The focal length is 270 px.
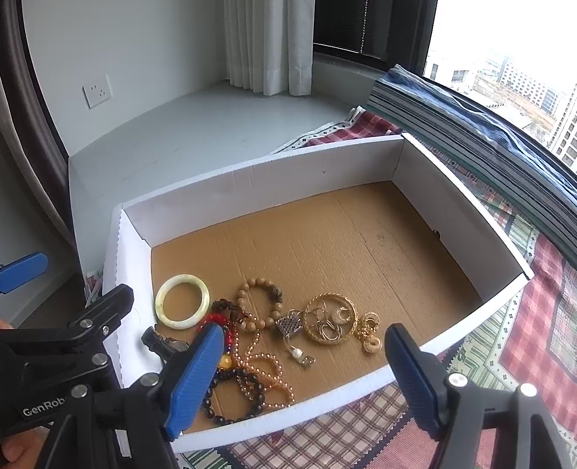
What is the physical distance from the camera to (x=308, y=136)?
56.3cm

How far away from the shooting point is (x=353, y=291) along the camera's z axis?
33.3 centimetres

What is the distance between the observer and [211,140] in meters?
0.591

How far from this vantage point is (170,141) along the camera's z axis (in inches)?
23.81

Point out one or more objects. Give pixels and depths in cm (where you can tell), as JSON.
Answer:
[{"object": "red plaid patterned cloth", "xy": [567, 322]}, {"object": "brown corrugated floor", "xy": [307, 242], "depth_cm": 38.3}]

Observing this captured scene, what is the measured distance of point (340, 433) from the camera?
8.73 inches

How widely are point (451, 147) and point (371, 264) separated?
0.381 m

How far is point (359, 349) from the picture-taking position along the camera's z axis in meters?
0.284

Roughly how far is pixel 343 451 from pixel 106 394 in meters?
0.252

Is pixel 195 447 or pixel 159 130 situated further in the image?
pixel 159 130

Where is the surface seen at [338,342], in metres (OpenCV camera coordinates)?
(0.057, 0.124, 0.286)

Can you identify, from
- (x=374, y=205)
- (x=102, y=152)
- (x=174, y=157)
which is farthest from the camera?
(x=102, y=152)

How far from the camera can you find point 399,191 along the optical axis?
451 mm

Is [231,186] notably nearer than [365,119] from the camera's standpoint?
Yes

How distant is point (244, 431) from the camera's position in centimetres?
15.5

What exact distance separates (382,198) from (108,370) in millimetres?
446

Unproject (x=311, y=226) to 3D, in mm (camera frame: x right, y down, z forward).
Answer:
(34, -13, 403)

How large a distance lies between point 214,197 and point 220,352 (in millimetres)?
288
